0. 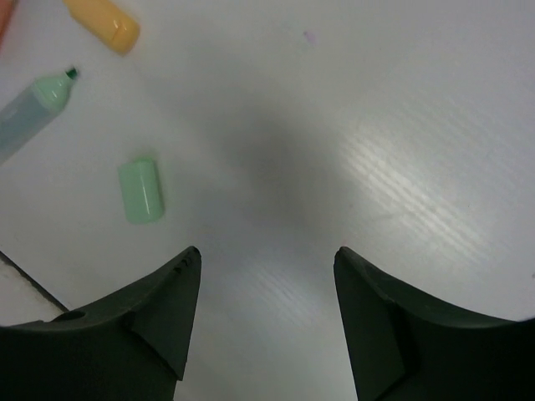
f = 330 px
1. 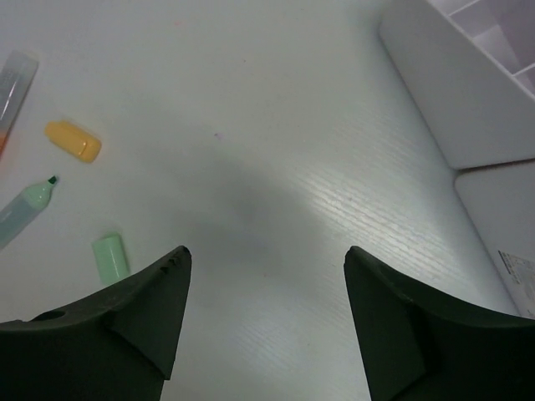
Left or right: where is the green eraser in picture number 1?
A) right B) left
B
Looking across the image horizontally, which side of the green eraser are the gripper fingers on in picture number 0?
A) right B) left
A
